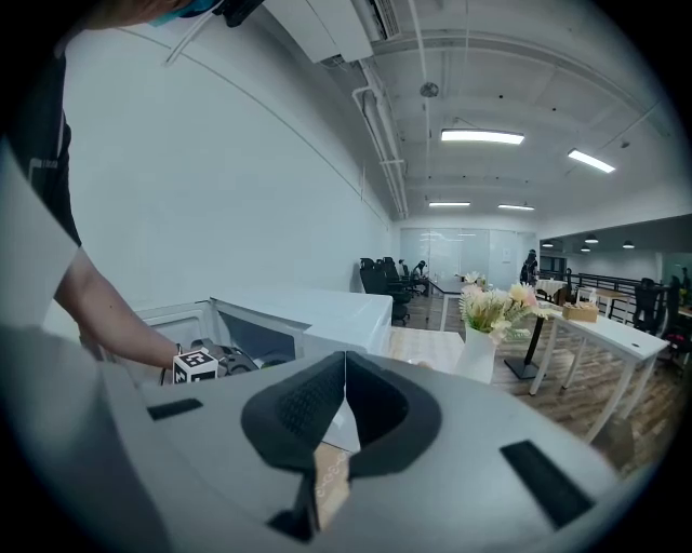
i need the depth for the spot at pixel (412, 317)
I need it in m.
3.23 m
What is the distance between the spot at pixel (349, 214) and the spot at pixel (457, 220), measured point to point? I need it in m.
4.11 m
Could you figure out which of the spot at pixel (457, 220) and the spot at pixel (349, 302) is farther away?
The spot at pixel (457, 220)
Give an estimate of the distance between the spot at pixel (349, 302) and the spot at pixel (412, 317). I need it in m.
3.28 m
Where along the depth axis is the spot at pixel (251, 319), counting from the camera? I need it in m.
0.31 m
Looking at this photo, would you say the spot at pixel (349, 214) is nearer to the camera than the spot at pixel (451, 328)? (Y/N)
Y
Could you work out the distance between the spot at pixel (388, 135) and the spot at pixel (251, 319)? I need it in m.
2.43 m
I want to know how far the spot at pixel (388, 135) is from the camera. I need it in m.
1.68 m
